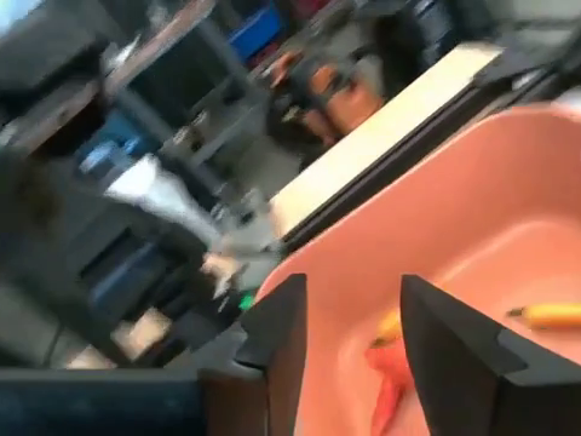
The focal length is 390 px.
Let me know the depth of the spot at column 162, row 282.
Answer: Looks like 29.8 cm.
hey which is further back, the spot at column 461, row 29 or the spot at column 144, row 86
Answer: The spot at column 144, row 86 is farther.
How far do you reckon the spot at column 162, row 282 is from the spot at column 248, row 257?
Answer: Just about 11.1 cm.
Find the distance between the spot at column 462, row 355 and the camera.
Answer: It's about 6.8 cm away.
